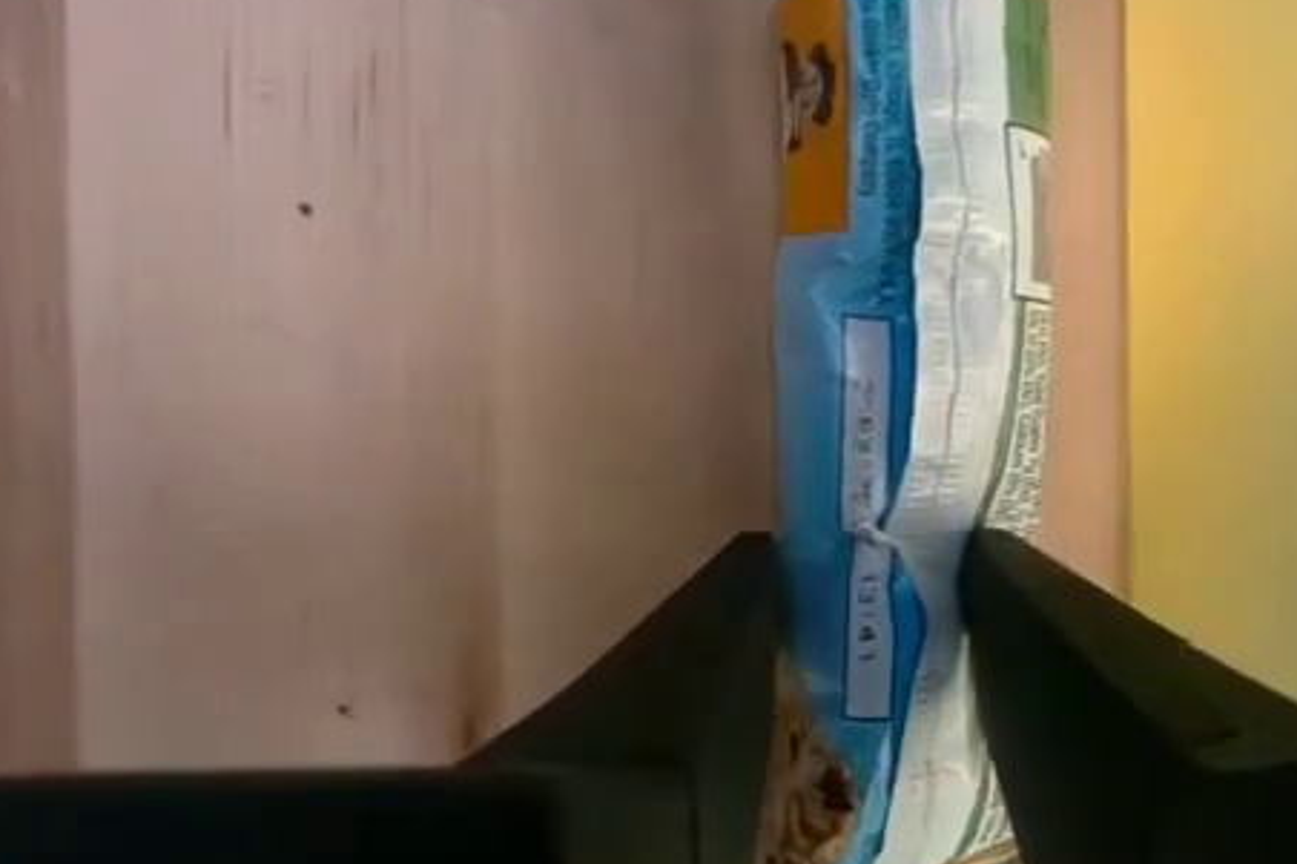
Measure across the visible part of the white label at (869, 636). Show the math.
True size ~ 1.7 cm
Opposite edges: (866, 719), (874, 544)
Size in pixels = sqrt((874 - 866)**2 + (719 - 544)**2) = 175 px
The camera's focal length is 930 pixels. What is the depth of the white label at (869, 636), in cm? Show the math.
Distance = focal length * true size / size in pixels = 930 * 1.7 / 175 = 9.0 cm
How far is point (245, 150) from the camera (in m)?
0.10
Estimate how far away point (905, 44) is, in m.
0.09
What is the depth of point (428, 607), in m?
0.10
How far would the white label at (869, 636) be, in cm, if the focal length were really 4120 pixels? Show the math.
Distance = focal length * true size / size in pixels = 4120 * 1.7 / 175 = 40.0 cm
